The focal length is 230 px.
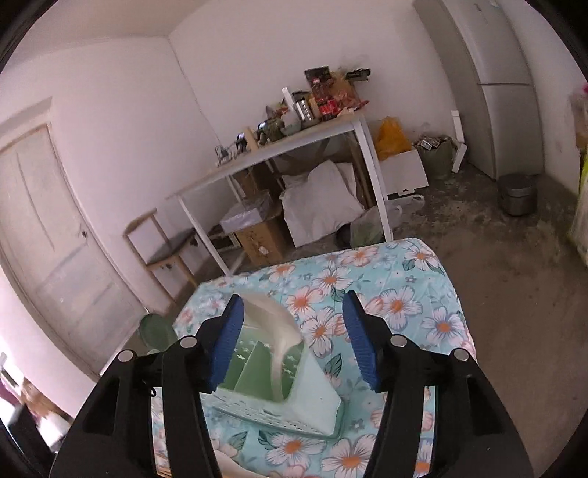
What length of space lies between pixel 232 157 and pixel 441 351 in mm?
1821

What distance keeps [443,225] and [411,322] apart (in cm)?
115.5

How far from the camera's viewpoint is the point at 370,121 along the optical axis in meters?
1.725

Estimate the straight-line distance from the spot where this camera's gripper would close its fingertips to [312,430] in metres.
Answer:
0.145

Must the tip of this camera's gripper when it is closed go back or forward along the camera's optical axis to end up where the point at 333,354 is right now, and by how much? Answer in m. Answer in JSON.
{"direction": "forward", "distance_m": 0.136}

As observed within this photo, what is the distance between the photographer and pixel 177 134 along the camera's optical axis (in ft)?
6.332

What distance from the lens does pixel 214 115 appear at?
2.202 metres

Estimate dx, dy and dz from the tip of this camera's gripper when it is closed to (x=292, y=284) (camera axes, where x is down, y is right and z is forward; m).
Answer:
(0.037, 0.001, 0.279)

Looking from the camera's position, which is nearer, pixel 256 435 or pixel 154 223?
pixel 256 435

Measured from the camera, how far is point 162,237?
1.681 m

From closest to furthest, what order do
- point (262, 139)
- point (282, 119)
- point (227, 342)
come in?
point (227, 342) → point (282, 119) → point (262, 139)

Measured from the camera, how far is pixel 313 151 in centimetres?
191.6

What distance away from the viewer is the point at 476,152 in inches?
51.13

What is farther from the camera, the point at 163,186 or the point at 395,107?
the point at 163,186

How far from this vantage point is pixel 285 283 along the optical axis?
0.418 m

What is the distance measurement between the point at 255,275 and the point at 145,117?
2165mm

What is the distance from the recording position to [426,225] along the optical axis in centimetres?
118.2

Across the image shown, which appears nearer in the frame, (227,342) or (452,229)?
(227,342)

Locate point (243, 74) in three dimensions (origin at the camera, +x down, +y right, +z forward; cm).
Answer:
(-174.1, -49.0, 182.3)

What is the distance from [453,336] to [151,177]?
7.139 feet

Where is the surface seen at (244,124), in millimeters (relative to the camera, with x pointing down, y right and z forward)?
(-1270, -505, 2157)

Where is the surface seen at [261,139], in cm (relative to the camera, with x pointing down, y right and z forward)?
(-65.7, -18.8, 131.7)

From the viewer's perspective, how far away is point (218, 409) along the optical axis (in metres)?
0.243

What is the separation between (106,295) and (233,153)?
153.8 centimetres

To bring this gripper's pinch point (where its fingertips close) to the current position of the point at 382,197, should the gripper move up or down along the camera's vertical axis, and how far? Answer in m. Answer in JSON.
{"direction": "up", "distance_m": 0.231}

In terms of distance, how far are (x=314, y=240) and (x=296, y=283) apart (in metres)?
1.179

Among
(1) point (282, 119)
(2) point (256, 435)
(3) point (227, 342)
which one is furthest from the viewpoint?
(1) point (282, 119)
